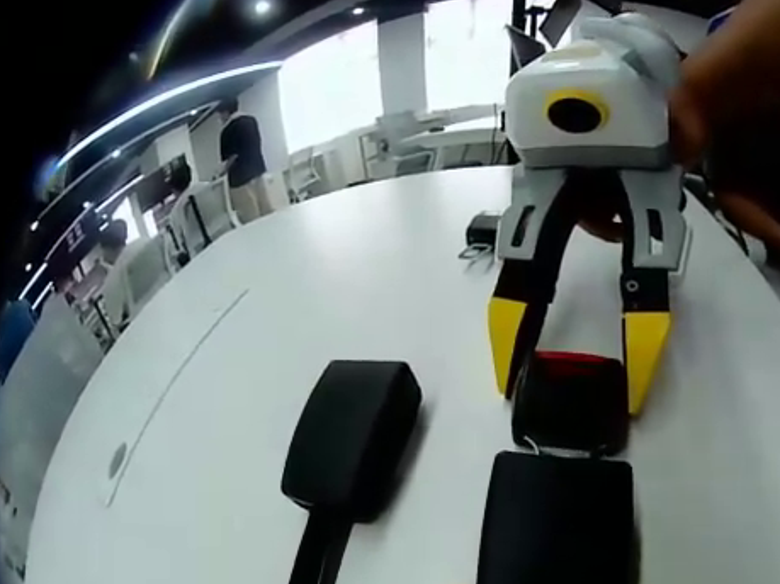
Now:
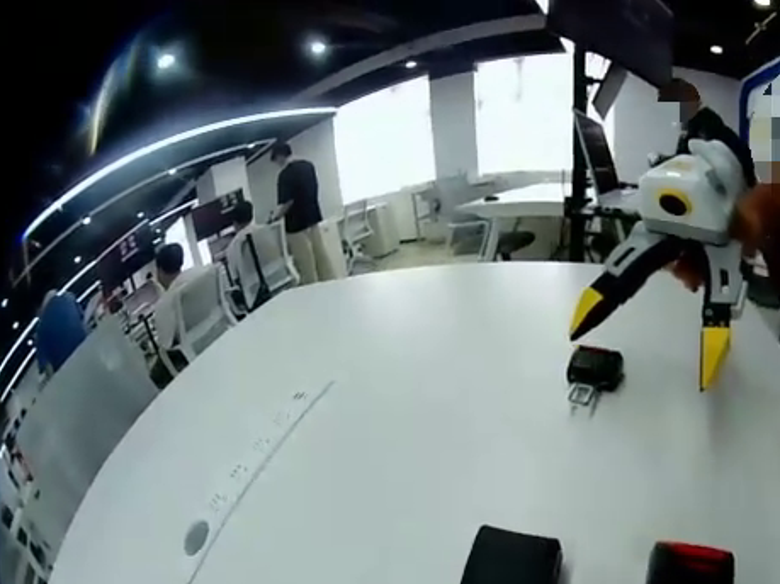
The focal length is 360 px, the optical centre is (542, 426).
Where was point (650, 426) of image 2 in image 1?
hidden
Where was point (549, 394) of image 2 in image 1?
[445, 259]
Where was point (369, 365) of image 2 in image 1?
[281, 269]
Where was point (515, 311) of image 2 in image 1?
[430, 204]
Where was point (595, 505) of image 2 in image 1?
[473, 346]
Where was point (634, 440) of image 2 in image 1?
hidden
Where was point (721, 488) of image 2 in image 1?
hidden
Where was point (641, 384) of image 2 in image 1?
hidden
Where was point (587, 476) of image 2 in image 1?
[469, 320]
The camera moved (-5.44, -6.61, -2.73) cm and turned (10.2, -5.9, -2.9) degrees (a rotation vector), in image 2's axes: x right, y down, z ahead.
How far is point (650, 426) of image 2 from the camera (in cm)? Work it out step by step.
Match in image 1: hidden, so can't triangulate
Depth by eye: about 29.9 cm
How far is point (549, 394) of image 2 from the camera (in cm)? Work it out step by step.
Match in image 1: (445, 259)
Lens distortion: too large to triangulate
Depth by eye: about 33.8 cm
